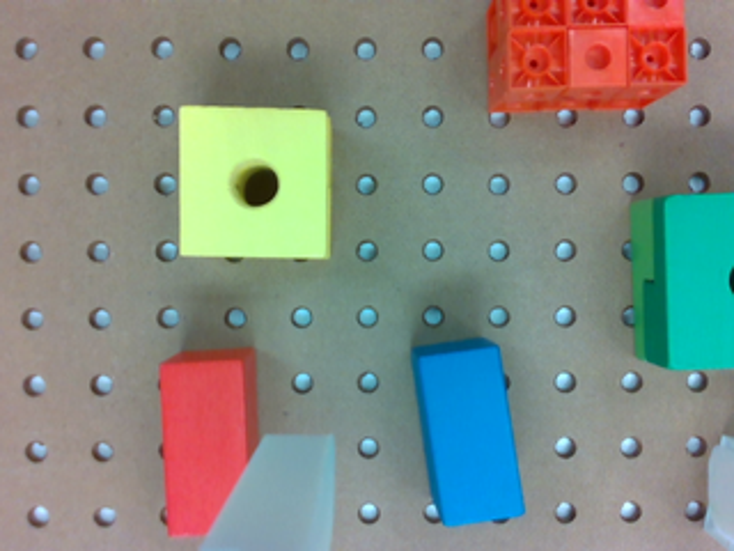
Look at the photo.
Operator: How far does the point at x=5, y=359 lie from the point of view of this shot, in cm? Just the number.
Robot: 26.8
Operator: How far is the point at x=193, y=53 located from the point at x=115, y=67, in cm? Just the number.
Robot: 3.0
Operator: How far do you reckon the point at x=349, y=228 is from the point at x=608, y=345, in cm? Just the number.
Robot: 10.9
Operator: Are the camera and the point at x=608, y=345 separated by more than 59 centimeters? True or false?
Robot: false
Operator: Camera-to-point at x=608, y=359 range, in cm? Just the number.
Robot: 27.2
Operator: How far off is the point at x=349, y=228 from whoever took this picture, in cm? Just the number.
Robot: 26.9
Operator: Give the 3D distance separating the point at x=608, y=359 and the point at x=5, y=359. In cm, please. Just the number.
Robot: 23.0
